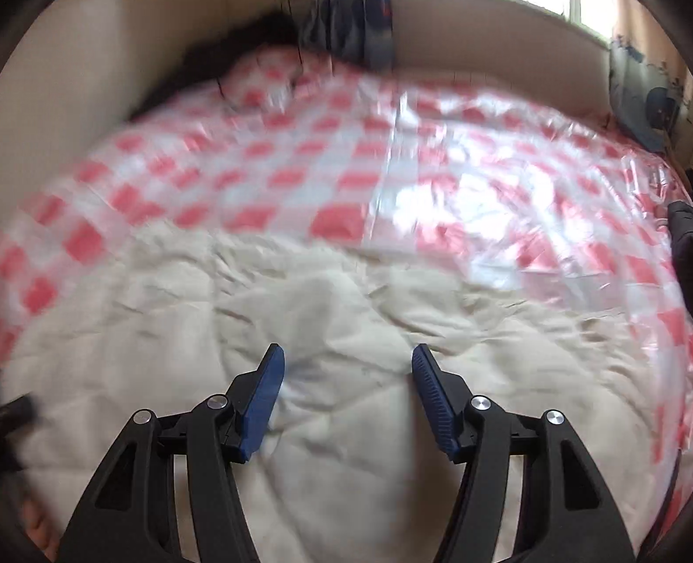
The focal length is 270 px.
distance camera to the spot at column 364, row 471:
10.7 cm.
less depth (the spot at column 148, row 229 vs the spot at column 524, row 103):
The spot at column 148, row 229.
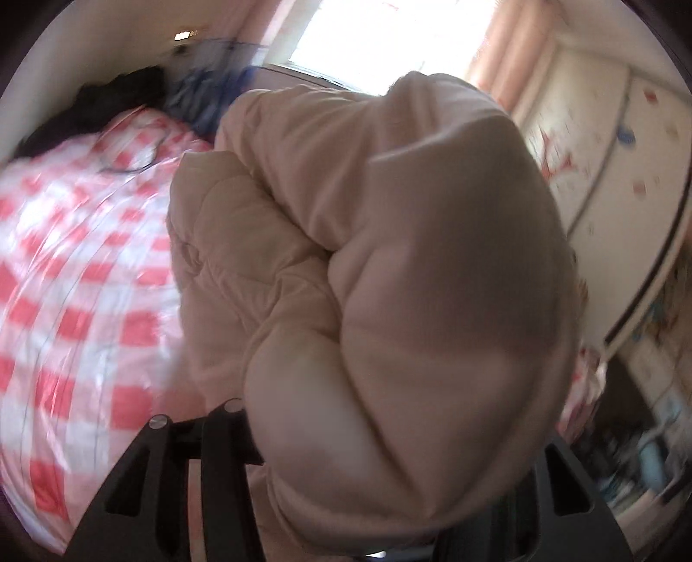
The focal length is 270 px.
distance camera to the spot at column 363, row 62:
106.8 cm.
less depth (the spot at column 533, row 143 vs the spot at column 345, row 63):
The spot at column 345, row 63.
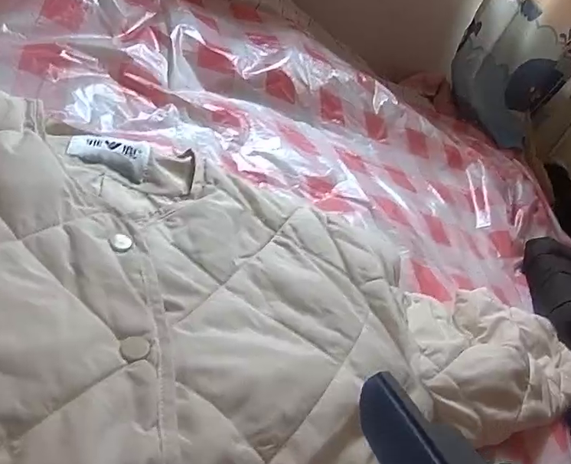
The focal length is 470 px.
distance camera to the spot at column 200, row 390:
23.7 cm.
less depth (the spot at column 350, row 374 vs the spot at column 411, row 79):
The spot at column 350, row 374.
